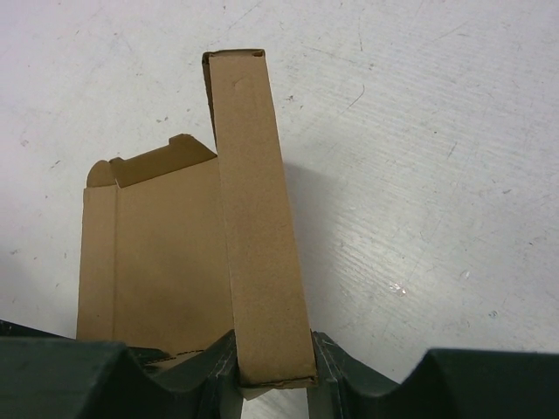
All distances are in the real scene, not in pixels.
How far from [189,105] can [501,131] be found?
20.9 cm

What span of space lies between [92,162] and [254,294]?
0.740ft

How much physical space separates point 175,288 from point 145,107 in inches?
6.20

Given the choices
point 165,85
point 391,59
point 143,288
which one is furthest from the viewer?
point 165,85

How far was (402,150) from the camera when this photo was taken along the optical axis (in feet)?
0.659

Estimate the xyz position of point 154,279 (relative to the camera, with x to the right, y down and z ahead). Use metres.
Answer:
(-0.072, 0.042, 0.199)

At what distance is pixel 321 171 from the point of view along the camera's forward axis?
212 mm

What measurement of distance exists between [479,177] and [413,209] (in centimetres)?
3.8

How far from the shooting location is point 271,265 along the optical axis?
0.112 meters

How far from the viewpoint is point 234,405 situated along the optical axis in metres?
0.099

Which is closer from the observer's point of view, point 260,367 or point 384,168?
point 260,367

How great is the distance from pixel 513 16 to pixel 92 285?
0.302 m

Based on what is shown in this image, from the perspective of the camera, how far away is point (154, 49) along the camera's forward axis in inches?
11.70

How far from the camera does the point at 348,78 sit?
228mm

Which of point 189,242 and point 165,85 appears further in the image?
point 165,85

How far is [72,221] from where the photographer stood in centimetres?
25.9

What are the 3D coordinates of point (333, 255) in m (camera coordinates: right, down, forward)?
(0.031, 0.026, 0.192)

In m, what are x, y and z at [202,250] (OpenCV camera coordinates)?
(-0.045, 0.025, 0.204)

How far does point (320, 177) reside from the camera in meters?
0.210

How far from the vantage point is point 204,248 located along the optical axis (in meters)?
0.204

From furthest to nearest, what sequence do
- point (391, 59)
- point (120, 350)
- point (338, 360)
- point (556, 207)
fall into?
point (391, 59), point (556, 207), point (338, 360), point (120, 350)

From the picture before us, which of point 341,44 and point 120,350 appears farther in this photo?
point 341,44

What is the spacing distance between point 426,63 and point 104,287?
240 mm
